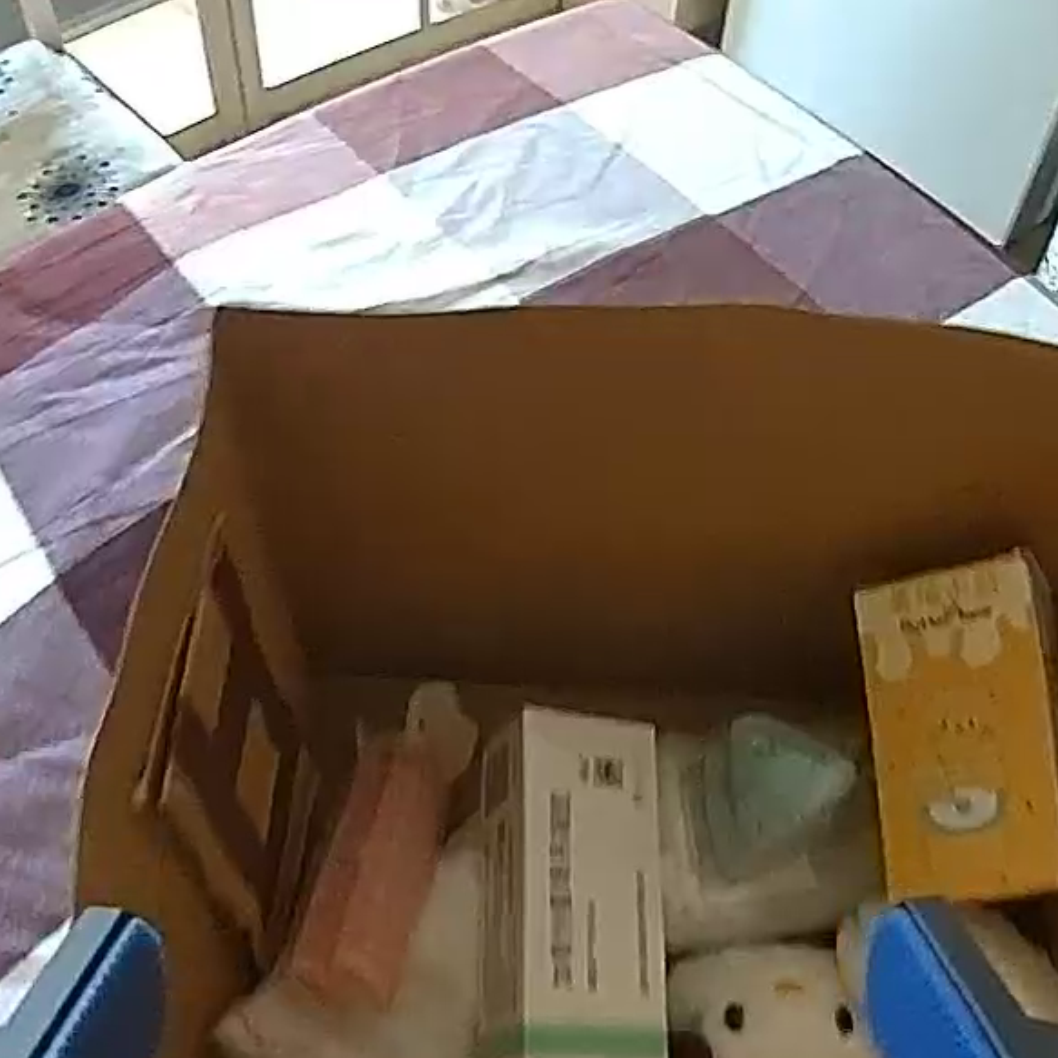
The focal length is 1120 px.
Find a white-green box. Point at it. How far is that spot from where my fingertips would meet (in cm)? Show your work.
Where the fingertips would meet: pixel (516, 912), depth ≈ 13.1 cm
White-green box: pixel (576, 895), depth ≈ 25.2 cm
Forward = object depth - fingertip depth = 25.2 - 13.1 = 12.1 cm
Right of the fingertips ≈ 1.3 cm
Down from the fingertips ≈ 2.8 cm
Total distance = sqrt(forward^2 + right^2 + down^2) = sqrt(12.1^2 + 1.3^2 + 2.8^2) = 12.5 cm
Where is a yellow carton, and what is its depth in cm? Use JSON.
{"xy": [966, 732], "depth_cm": 24.9}
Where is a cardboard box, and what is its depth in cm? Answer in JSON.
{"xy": [730, 478], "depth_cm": 24.6}
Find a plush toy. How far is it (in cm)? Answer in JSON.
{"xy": [775, 1040], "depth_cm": 25.2}
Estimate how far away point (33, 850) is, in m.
0.315
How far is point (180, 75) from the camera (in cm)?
167.3
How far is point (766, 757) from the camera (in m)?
0.273
